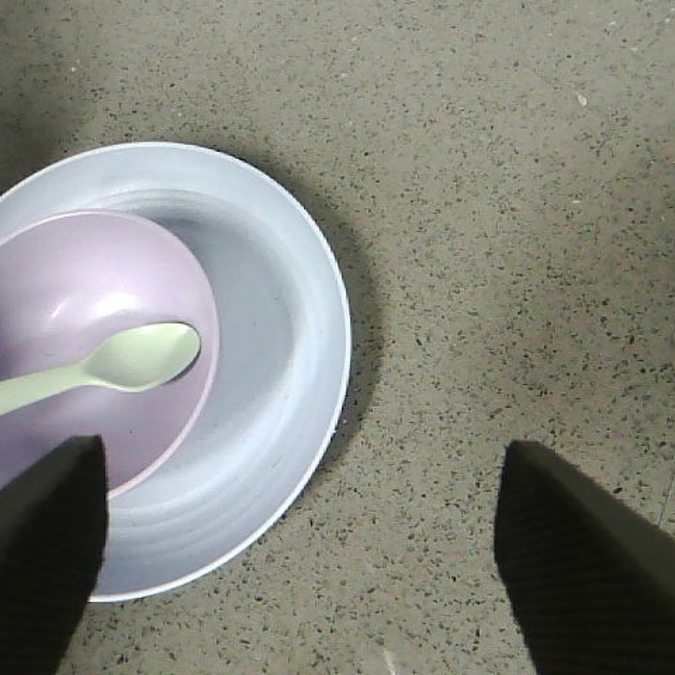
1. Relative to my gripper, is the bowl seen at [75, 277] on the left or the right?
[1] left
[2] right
1
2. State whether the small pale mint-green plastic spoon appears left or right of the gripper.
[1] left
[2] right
1
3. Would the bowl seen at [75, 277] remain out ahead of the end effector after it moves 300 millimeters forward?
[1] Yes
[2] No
2
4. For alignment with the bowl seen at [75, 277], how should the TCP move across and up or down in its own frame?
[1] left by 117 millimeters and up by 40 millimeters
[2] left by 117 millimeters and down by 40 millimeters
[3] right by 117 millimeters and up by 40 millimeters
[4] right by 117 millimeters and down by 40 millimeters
2
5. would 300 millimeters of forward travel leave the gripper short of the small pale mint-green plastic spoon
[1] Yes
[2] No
2
